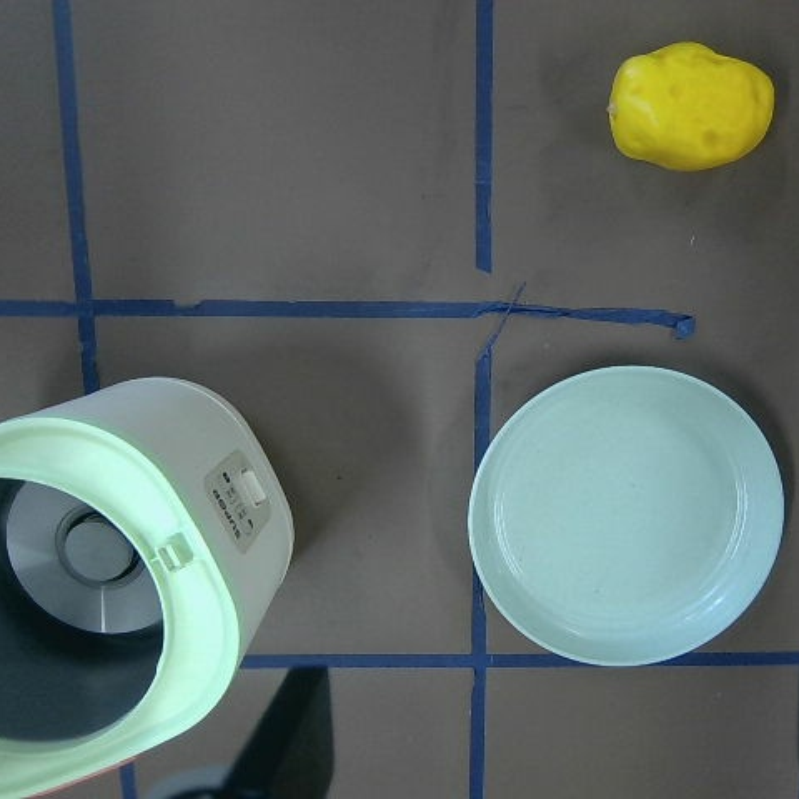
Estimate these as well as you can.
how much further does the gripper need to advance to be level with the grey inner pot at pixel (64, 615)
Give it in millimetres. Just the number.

282

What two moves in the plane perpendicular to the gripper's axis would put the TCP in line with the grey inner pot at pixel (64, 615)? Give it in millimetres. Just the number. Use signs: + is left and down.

270, 101

